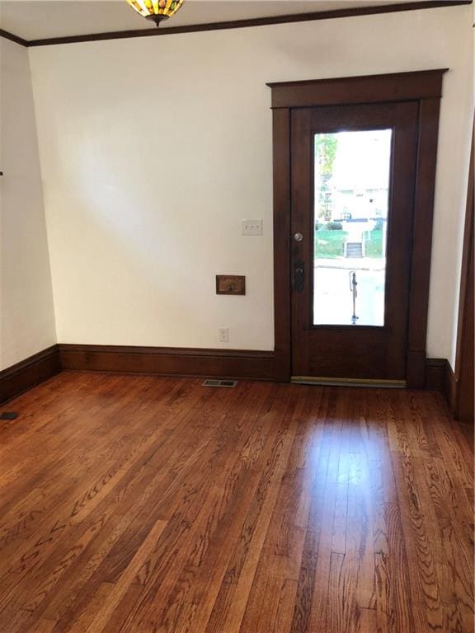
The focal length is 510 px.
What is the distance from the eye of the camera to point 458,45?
129 inches

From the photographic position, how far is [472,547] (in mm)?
2096

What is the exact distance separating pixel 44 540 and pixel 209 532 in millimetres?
724

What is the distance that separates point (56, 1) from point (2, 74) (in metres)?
0.82

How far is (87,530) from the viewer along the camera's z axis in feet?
7.44

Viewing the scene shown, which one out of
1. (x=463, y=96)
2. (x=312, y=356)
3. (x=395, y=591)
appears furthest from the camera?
(x=312, y=356)

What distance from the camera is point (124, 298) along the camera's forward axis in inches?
165

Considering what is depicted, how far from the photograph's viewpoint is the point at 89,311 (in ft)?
14.1

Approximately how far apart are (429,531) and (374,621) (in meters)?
0.59

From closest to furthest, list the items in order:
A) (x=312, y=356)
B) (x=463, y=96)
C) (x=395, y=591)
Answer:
1. (x=395, y=591)
2. (x=463, y=96)
3. (x=312, y=356)

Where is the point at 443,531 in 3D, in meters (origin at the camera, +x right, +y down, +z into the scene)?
(0.90, 0.94, 2.20)

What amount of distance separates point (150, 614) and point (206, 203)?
2.83 m

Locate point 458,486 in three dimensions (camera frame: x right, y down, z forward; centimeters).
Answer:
(110, 85, 253)

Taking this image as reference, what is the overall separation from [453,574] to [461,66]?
9.86 ft

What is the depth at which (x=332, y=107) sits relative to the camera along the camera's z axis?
3.53 meters

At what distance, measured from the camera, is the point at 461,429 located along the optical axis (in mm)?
3133

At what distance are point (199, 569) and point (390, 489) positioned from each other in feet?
3.49

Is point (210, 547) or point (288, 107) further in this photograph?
point (288, 107)

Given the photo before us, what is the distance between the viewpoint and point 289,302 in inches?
153

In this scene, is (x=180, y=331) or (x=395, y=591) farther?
(x=180, y=331)

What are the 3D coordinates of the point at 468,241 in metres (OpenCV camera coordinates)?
(1.43, -0.47, 3.12)

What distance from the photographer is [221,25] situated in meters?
3.55

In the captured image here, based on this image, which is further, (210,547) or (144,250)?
(144,250)
